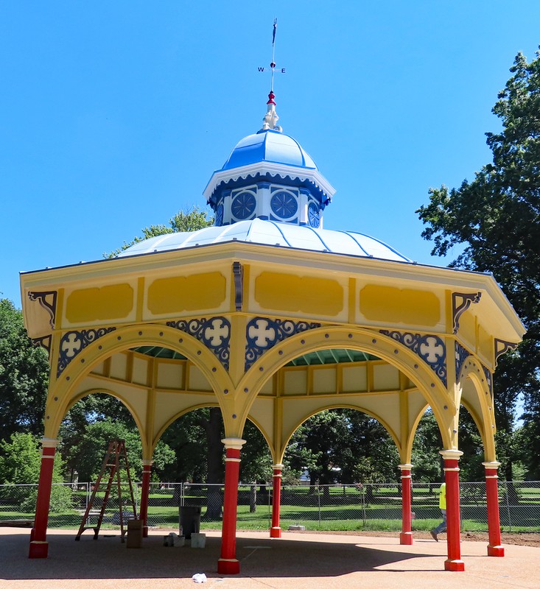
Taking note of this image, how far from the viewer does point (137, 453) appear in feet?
112

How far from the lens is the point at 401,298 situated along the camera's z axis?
11797mm

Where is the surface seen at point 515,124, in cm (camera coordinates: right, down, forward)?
(1082, -749, 2784)

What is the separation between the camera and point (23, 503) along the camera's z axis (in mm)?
27375

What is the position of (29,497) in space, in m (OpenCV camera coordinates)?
(-10.58, 8.91, 27.72)

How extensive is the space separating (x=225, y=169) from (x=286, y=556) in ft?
30.4

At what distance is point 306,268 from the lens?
1088 centimetres

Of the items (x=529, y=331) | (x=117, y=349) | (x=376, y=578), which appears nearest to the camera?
(x=376, y=578)

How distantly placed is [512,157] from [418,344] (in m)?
19.1

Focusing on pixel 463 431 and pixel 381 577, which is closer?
pixel 381 577

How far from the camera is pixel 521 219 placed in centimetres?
2683

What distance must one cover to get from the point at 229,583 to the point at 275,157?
1035cm

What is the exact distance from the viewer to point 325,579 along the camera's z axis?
9844mm

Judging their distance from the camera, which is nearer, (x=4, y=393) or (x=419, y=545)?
(x=419, y=545)

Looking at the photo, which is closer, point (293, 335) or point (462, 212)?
point (293, 335)

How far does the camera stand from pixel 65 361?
1239 centimetres

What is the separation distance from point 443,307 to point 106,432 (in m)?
26.9

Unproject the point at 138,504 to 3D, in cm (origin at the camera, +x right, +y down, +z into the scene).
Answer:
(-602, 960, 2881)

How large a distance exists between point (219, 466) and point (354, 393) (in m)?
12.8

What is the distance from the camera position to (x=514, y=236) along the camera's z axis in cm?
2756

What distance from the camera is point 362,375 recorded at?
58.9 ft

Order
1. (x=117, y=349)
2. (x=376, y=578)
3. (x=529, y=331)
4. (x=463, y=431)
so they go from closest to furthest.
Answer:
(x=376, y=578)
(x=117, y=349)
(x=529, y=331)
(x=463, y=431)

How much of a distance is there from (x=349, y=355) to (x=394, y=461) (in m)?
24.9
